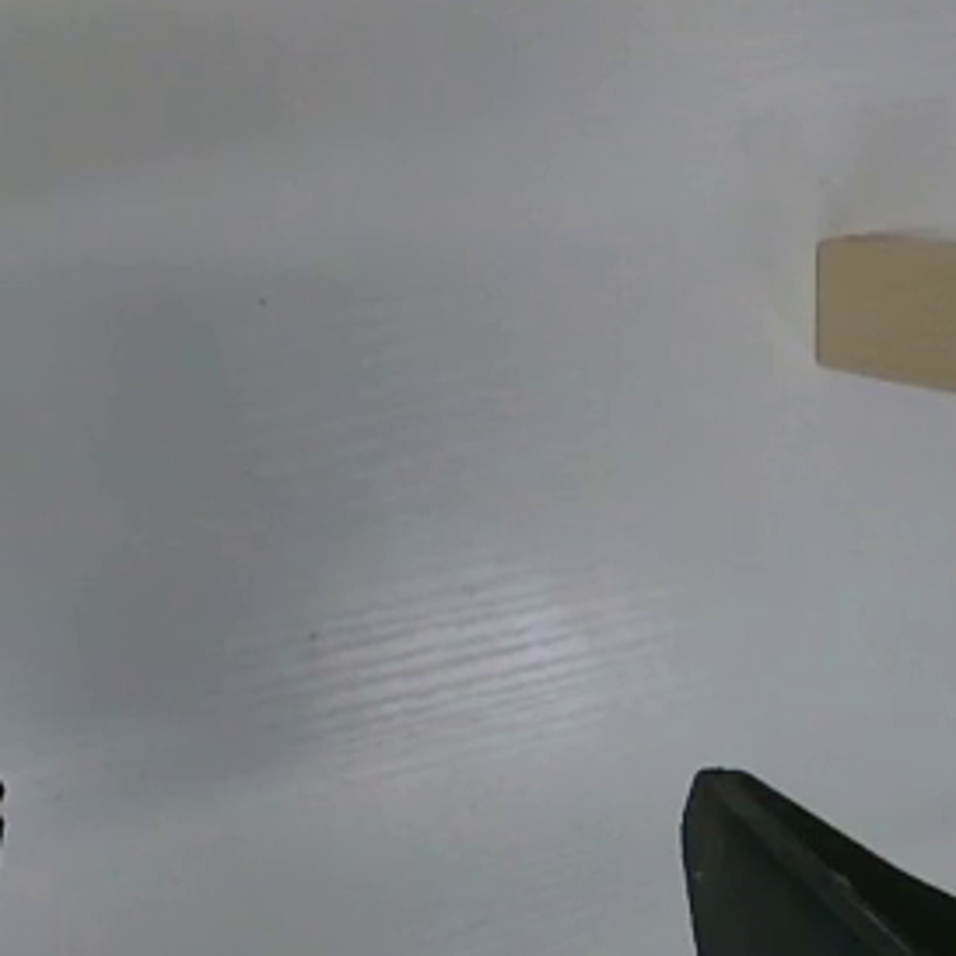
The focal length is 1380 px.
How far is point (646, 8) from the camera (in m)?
0.284
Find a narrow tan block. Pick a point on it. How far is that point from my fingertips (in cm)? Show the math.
Where the fingertips would meet: pixel (332, 786), depth ~ 14.9 cm
Narrow tan block: pixel (922, 313), depth ~ 29.3 cm
Ahead = object depth - fingertip depth = 29.3 - 14.9 = 14.4 cm
Right of the fingertips ~ 12.0 cm
Down from the fingertips ~ -8.5 cm
Straight-line distance = sqrt(ahead**2 + right**2 + down**2) = sqrt(14.4**2 + 12.0**2 + (-8.5)**2) = 20.6 cm
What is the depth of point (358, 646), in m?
0.300
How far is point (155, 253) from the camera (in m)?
0.259
